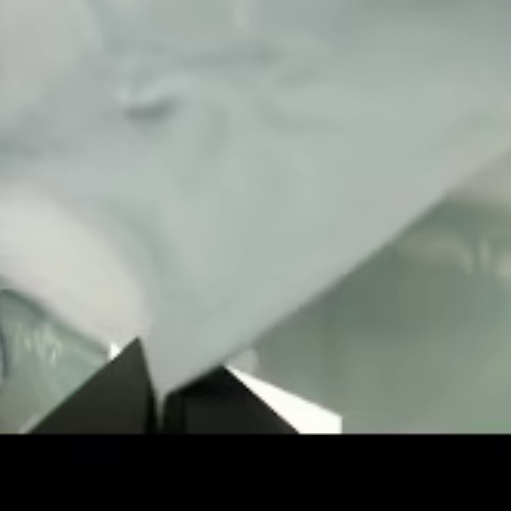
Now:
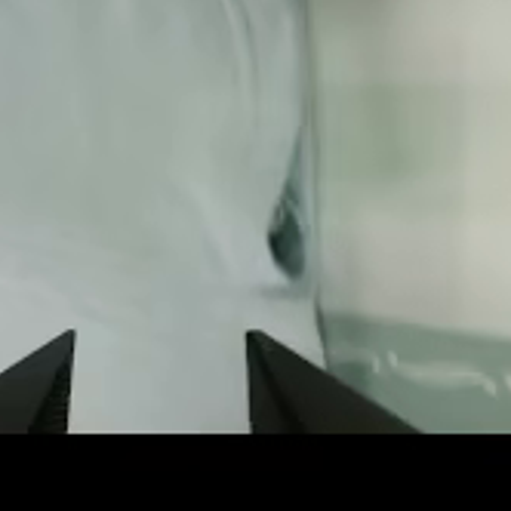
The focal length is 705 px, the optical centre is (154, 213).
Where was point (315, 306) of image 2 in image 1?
out of view
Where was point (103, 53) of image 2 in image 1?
out of view
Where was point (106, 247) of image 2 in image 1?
[464, 159]
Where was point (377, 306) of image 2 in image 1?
out of view
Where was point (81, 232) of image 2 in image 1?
[436, 137]
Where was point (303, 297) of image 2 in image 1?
out of view
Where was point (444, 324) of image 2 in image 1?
out of view
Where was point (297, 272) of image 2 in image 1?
out of view
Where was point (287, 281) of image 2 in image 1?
out of view
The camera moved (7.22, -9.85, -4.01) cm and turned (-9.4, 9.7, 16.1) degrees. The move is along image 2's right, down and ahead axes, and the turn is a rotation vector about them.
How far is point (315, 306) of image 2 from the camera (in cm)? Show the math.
In image 1: out of view, so can't triangulate
Depth ≈ 25.3 cm
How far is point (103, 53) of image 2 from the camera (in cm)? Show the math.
In image 1: out of view, so can't triangulate
Depth ≈ 23.7 cm
